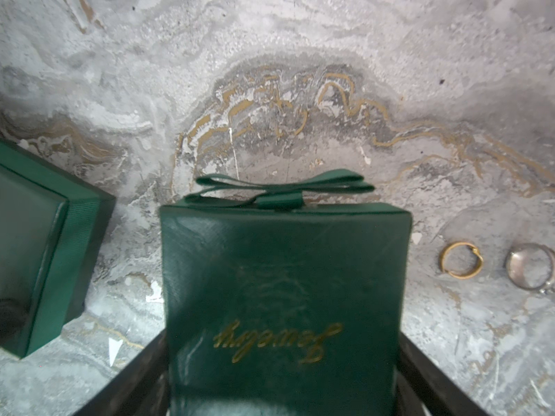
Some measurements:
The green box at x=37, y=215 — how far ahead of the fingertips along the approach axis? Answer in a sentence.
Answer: Measured along the approach axis, the fingertips are short of the green box at x=37, y=215 by 32 millimeters.
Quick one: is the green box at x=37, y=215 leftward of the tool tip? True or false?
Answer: True.
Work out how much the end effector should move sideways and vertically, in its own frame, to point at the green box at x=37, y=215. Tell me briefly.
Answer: The gripper should go 116 millimeters left and 35 millimeters up.
